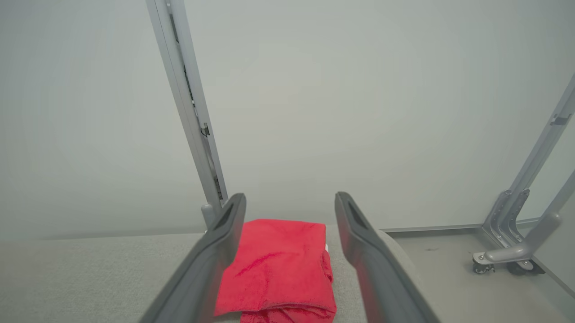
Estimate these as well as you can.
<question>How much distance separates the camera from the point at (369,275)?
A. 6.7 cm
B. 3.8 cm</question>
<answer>A</answer>
